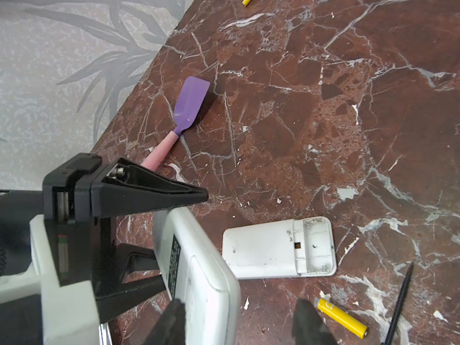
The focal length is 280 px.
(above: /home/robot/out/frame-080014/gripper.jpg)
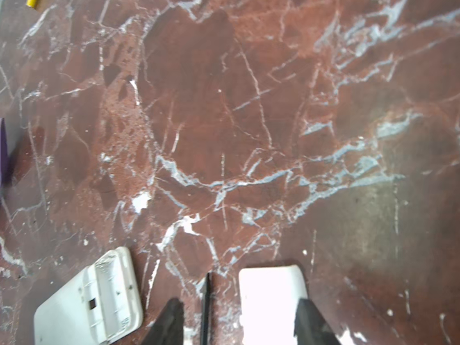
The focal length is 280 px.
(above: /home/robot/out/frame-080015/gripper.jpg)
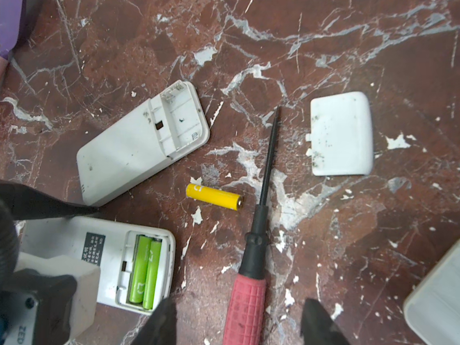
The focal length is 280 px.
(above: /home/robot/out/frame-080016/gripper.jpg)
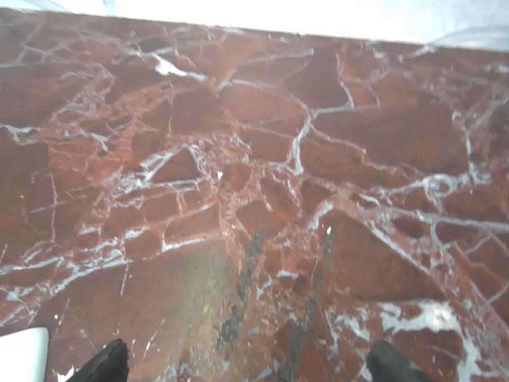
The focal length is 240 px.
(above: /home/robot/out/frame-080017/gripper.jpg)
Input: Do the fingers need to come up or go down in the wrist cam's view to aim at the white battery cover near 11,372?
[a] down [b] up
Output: a
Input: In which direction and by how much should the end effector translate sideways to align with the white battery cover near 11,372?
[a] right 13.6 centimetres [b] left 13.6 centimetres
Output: b
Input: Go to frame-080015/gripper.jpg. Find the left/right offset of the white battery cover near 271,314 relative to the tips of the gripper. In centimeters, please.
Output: right 1.9 centimetres
